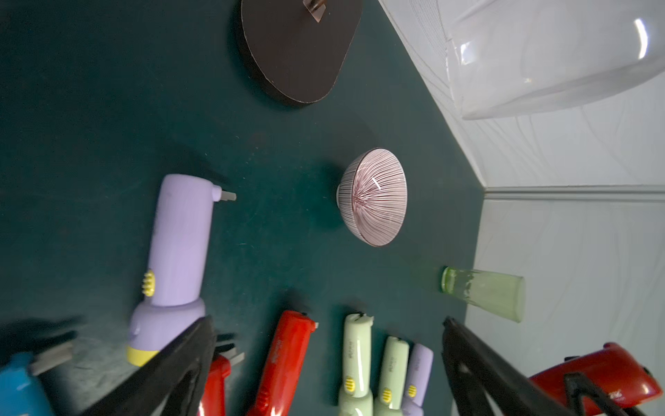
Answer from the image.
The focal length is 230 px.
How far does the arm still need to advance before the fingertips are even with the striped bowl @ <372, 185>? Round it.
24 centimeters
Estimate how far the striped bowl @ <372, 185> sits to the left or right of the gripper tips. Round it.
6 centimeters right
